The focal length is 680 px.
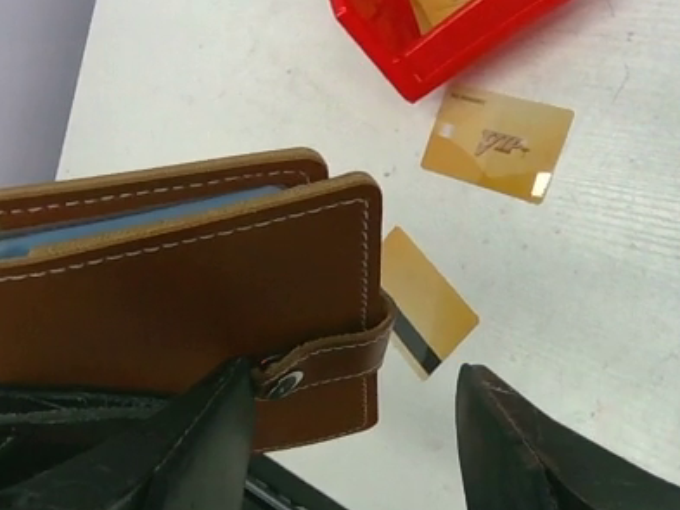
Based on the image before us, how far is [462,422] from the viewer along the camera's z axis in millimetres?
135

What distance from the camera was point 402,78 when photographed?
39.2 cm

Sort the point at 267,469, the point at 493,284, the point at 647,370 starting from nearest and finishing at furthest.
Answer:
the point at 647,370, the point at 493,284, the point at 267,469

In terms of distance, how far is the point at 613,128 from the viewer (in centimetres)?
35.1

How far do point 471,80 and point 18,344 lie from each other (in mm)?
334

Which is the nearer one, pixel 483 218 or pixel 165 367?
pixel 165 367

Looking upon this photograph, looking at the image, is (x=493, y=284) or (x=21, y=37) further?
(x=21, y=37)

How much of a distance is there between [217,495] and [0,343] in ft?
0.18

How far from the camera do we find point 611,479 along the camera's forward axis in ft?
0.26

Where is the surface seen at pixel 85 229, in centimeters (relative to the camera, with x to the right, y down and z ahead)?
(-4.4, -0.4, 12.0)

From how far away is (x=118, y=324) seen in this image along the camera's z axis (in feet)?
0.42

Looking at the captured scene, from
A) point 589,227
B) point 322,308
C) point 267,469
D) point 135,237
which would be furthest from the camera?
point 267,469

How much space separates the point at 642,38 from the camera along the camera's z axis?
34.6cm

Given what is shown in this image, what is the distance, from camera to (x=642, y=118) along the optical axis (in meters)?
0.34

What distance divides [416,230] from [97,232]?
1.038 feet

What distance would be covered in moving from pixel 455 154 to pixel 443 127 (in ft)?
0.07

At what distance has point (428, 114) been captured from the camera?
42.6 centimetres

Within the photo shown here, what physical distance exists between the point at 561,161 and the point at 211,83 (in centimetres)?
31.0

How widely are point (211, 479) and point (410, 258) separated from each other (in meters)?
0.33

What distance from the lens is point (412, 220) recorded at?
425 millimetres

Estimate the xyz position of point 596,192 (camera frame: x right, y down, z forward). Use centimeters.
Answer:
(13.5, -3.3, 35.3)

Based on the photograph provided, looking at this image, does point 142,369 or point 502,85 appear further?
point 502,85

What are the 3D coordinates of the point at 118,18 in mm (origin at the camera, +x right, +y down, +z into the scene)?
(-209, -224, 663)
